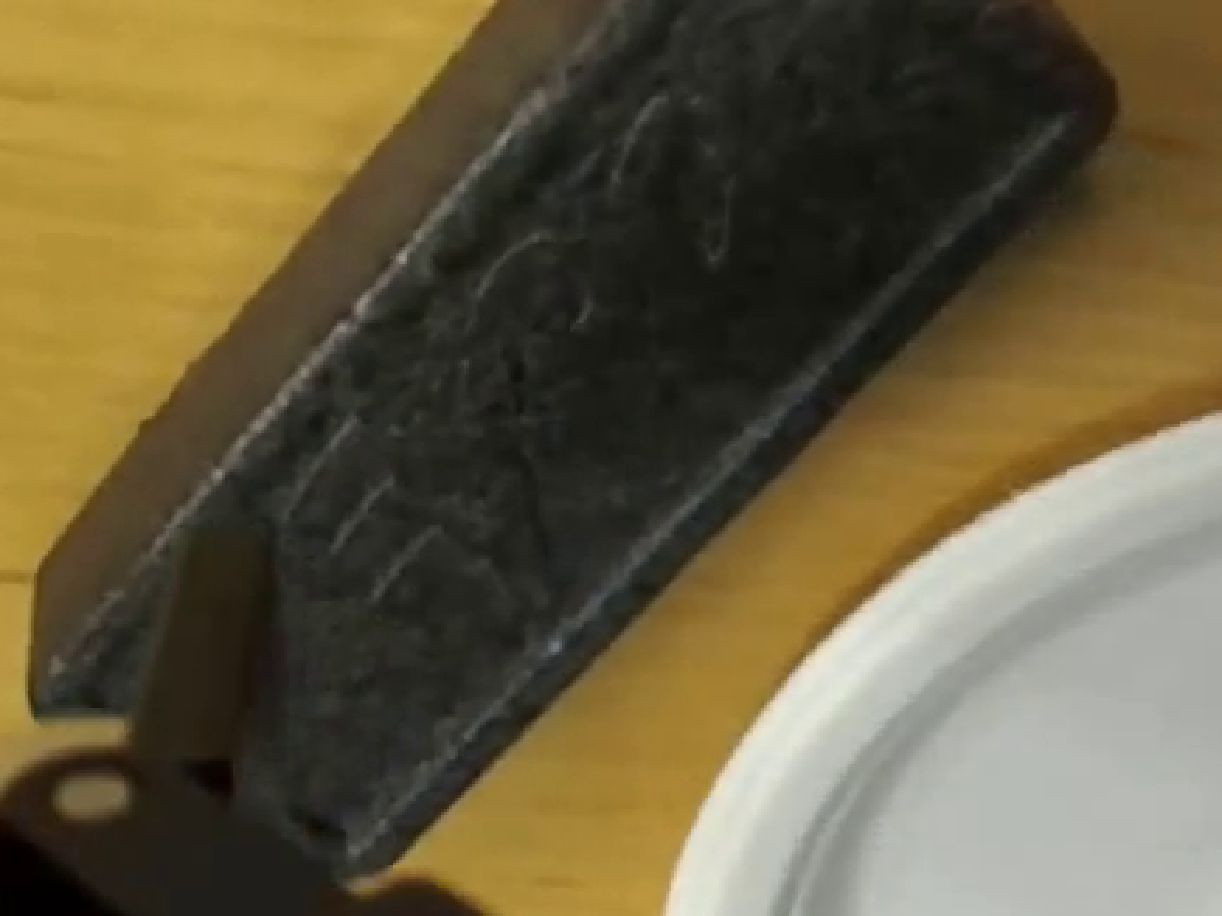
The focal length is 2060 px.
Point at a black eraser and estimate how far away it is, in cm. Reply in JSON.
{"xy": [765, 108], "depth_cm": 20.3}
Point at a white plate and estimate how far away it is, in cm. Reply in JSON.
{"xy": [1063, 830], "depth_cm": 28.4}
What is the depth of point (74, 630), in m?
0.227
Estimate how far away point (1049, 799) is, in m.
0.280
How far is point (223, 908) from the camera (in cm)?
9.9
